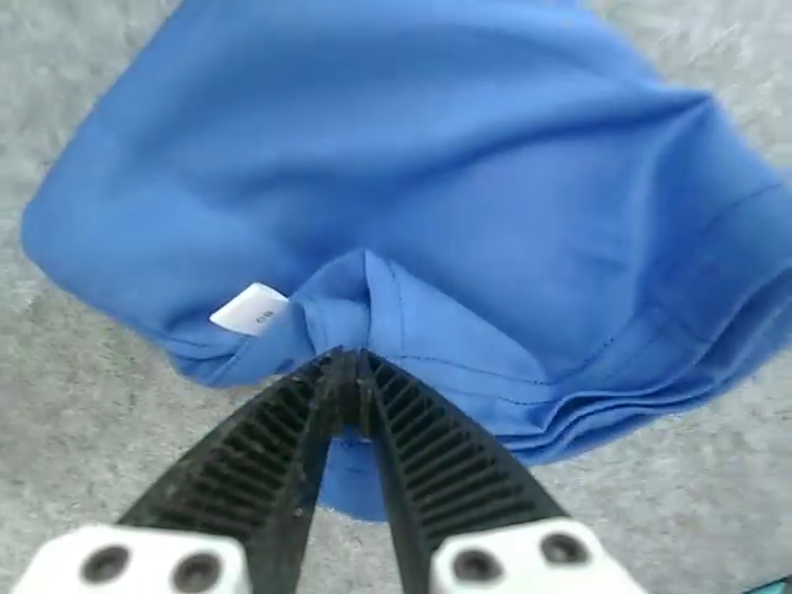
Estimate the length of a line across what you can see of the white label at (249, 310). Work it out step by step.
Real size: about 1.3 cm
Edges: (236, 297), (266, 327)
Size in the image = sqrt((266 - 236)^2 + (327 - 297)^2) = 42 px
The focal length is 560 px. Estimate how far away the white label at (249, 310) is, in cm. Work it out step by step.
Distance from the camera = focal length * real size / size in the image = 560 * 1.3 / 42 = 17.3 cm
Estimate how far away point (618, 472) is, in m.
0.208
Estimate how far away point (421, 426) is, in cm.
10.5
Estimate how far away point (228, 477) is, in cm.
9.0
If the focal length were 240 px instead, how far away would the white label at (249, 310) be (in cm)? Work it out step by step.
Distance from the camera = focal length * real size / size in the image = 240 * 1.3 / 42 = 7.4 cm
